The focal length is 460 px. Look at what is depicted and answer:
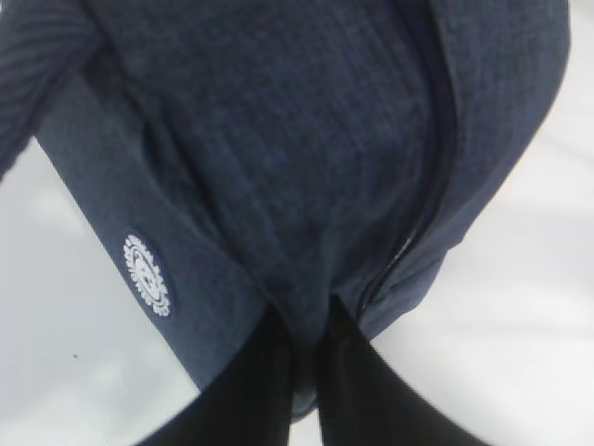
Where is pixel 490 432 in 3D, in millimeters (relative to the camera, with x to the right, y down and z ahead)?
(101, 117, 241)

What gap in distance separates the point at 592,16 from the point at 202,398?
0.418 metres

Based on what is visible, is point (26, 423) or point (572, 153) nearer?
point (26, 423)

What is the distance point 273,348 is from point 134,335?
0.614ft

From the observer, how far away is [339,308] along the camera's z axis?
0.107m

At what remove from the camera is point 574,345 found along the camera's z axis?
261 millimetres

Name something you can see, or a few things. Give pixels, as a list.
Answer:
- small round white emblem [148, 273]

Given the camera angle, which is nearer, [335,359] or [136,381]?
[335,359]

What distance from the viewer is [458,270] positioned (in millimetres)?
274

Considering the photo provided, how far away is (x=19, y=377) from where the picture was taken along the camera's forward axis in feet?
0.786

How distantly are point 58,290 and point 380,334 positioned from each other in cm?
18.2

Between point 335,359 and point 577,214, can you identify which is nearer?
point 335,359

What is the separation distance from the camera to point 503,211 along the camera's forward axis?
11.43 inches

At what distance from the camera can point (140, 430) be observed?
9.16 inches

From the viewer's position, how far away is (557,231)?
0.941 ft

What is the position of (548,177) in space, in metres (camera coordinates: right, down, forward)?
(0.165, -0.020, 0.301)

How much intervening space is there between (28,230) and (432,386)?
9.71 inches

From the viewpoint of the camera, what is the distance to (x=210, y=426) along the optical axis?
0.065 metres
